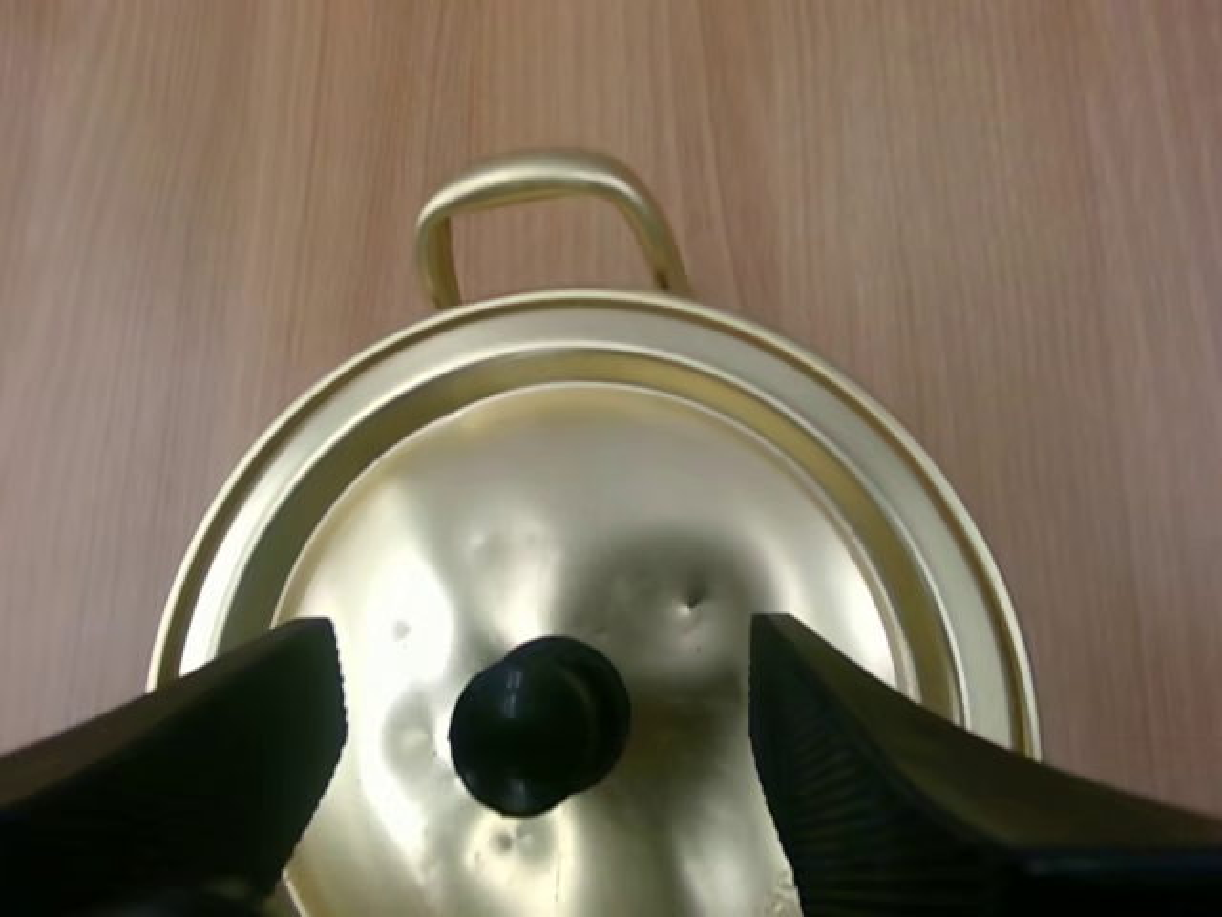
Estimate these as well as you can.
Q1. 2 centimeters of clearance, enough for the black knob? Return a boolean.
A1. False

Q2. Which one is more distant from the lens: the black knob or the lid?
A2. lid

